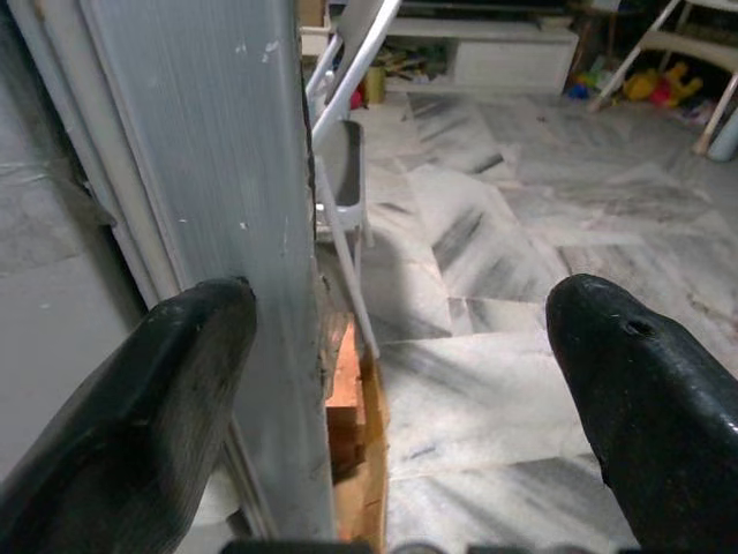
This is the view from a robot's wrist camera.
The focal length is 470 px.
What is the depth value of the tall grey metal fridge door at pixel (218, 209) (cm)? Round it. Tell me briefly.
Approximately 10cm.
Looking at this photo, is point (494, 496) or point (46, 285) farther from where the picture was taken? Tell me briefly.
Point (494, 496) is further away.
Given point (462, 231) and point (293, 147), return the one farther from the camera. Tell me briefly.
I'd go with point (462, 231).
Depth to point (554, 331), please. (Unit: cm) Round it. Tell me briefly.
It's roughly 10cm from the lens.
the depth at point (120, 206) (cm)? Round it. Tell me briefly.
Looks like 10cm.
